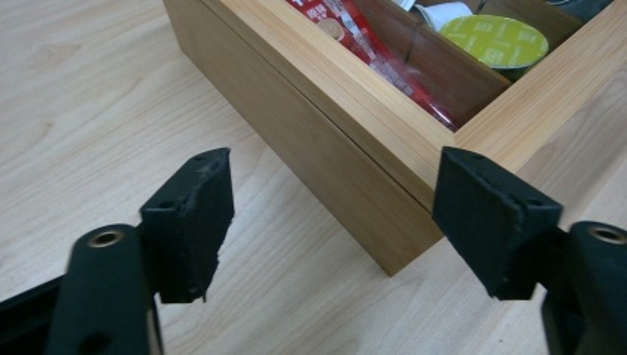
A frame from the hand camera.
Prompt: When you look at this picture and think about how far things are from the camera, which would you say is nearer, the surface at (368, 188) or the surface at (315, 234)?
Response: surface at (368, 188)

Prompt: What depth does the camera see the green-lidded capsule at (494, 39) at, in inches? Round it. Just the number.
Response: 7

Prompt: Which is nearer in depth, the surface at (333, 98) or the surface at (113, 92)?
Response: surface at (333, 98)

Prompt: How far is the surface at (481, 289) from where the picture was taken, in inches? Round it. Just the number.
Response: 7

